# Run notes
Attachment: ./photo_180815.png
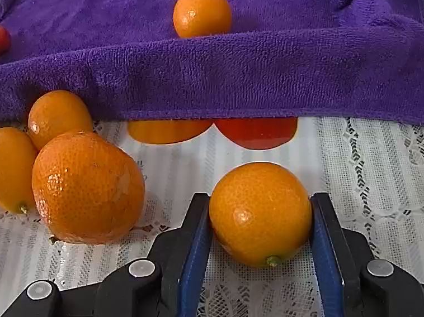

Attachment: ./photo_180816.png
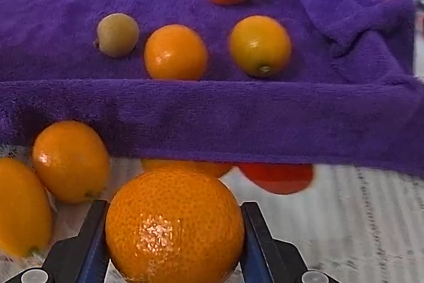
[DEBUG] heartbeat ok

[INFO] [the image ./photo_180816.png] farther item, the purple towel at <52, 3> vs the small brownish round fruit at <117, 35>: purple towel
